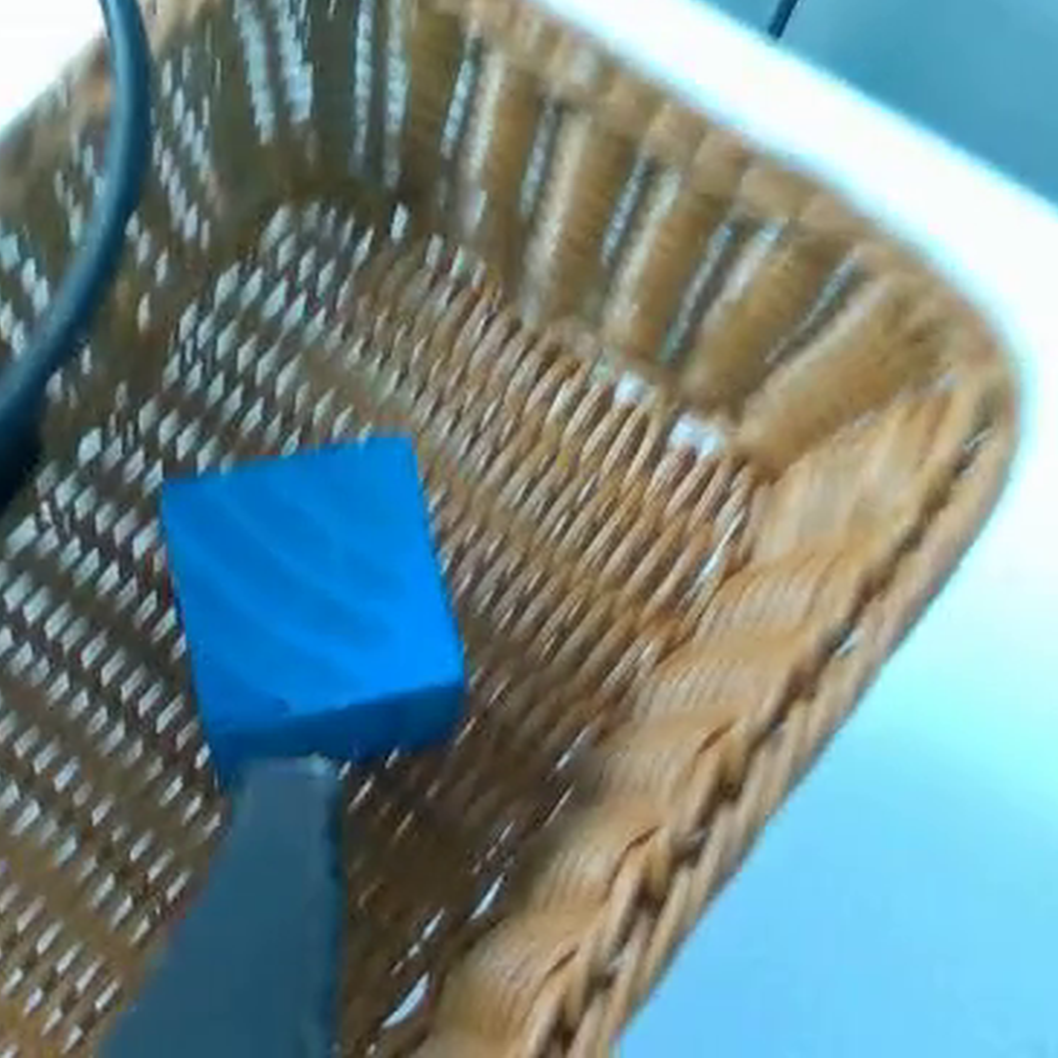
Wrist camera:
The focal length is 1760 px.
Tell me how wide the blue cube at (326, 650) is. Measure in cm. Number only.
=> 5.7
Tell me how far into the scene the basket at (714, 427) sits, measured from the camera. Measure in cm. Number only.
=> 48.3
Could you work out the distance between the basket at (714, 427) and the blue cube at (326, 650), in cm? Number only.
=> 15.4
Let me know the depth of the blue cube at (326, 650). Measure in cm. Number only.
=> 38.5
